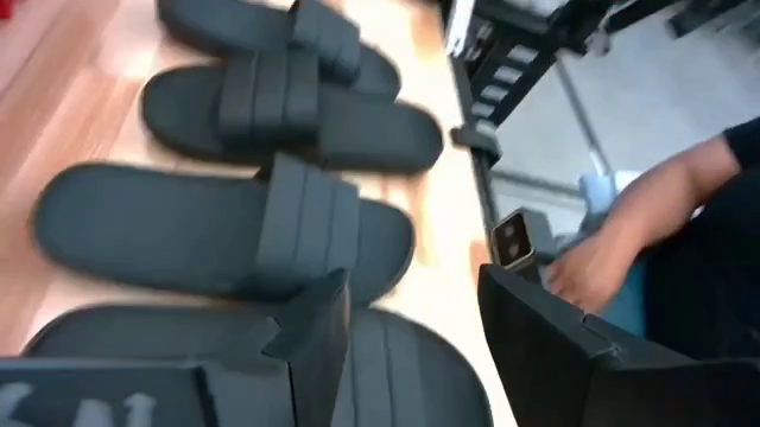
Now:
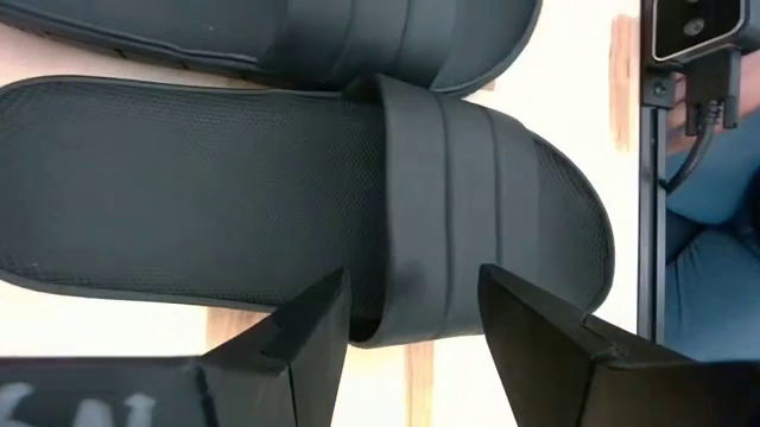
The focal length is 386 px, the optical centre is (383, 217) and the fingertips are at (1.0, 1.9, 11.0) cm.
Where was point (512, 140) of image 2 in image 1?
[397, 328]
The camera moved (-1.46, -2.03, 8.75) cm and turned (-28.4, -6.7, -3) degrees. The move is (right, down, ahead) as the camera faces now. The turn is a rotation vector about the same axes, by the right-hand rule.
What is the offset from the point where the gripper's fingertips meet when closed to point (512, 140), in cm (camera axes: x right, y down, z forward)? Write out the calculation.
In image 1: (397, 328)
Lens distortion: small
With the camera's turn undone = (397, 328) rotated by (28.4, 6.7, 3) degrees = (442, 134)
Disparity in x = 442 - 512 = -70 px
Pixels from centre = 442 - 383 = 59 px
Depth = (focal length * move right - pixels from centre * move ahead) / disparity = (386 * (-1.46) - 59 * 8.75) / (-70) = (-563.56 - 516.25) / (-70) = -1079.81 / (-70) = 15.4 cm
Right of the camera = (x - centre x) * depth / focal length = (512 - 383) * 15.4 / 386 = 5.1 cm
Down from the camera = (y - centre y) * depth / focal length = (140 - 217) * 15.4 / 386 = -3.1 cm
From the fingertips = (right, down, depth) - fingertips = (5.1, -3.1, 15.4) - (1.0, 1.9, 11.0) = (4.1, -5.0, 4.4) cm
Is that point where the fingertips would close? no
